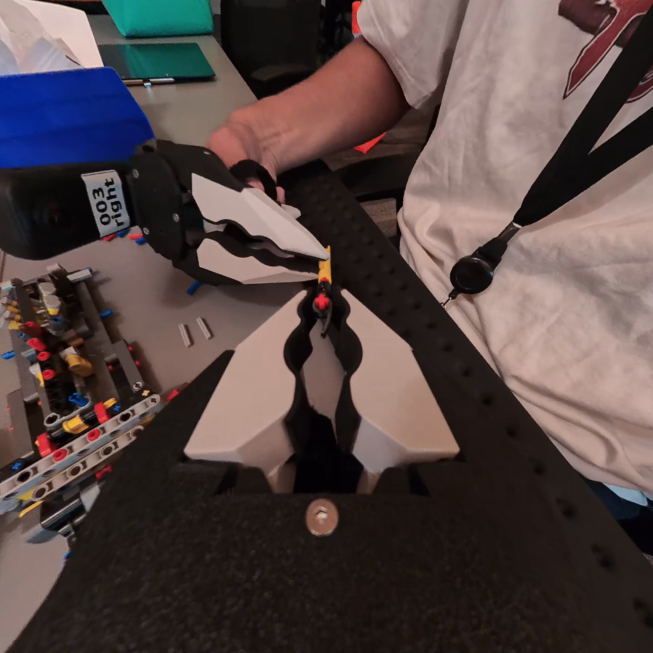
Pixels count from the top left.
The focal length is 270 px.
(1) I'd like to know the distance between the red axle @ (320, 302) and the blue bin @ (67, 113). (in centimeters) Answer in a sentence.
Solution: I'd say 42.1 centimeters.
(2) Could you tell me how far apart the spot at pixel (622, 222) and the grey table @ (152, 311) really are? (in centimeters) Tell me briefly.
Solution: ~33.2 centimeters
(3) If I'm looking through this camera, how far away is the grey table @ (152, 311)? (in centimeters) Answer in a sentence.
Solution: It's 23.8 centimeters away.
